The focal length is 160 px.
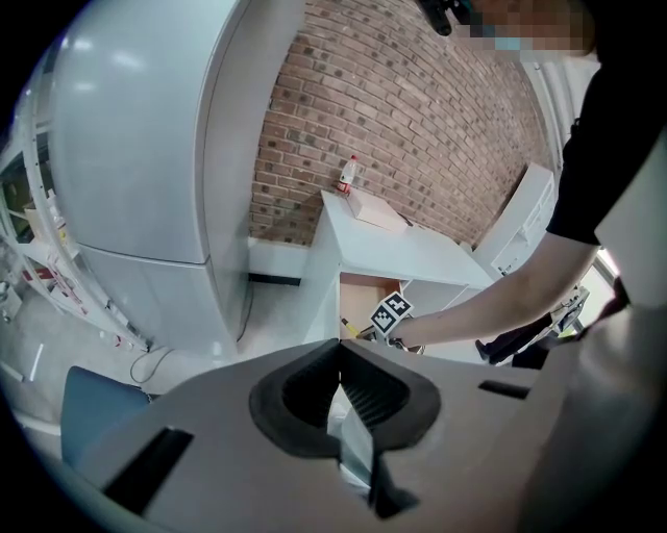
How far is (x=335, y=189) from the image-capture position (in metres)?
0.839

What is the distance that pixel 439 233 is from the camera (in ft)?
3.838

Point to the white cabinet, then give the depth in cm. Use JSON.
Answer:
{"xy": [396, 244], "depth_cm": 61.6}

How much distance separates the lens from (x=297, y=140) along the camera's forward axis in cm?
62.6

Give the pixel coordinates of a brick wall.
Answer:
[417, 113]

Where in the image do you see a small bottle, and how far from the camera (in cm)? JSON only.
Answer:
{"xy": [346, 175], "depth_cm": 73.4}

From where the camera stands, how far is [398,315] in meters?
0.333

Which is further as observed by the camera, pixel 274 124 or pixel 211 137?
pixel 274 124

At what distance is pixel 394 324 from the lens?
33.5cm

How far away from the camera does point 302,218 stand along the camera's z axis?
915 millimetres

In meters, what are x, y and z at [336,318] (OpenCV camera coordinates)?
(-0.001, 0.175, 0.488)

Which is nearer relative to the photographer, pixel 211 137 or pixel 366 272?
pixel 211 137

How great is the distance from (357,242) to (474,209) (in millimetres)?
1433

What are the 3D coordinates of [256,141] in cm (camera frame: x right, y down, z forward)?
(-32.8, -50.9, 51.2)

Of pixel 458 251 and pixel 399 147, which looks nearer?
pixel 399 147

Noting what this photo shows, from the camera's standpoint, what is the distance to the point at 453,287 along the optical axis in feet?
2.725

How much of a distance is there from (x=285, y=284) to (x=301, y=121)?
104.6 cm

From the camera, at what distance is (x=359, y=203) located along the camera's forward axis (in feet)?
2.110

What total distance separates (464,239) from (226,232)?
6.374ft

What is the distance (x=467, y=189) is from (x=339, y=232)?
1256 mm
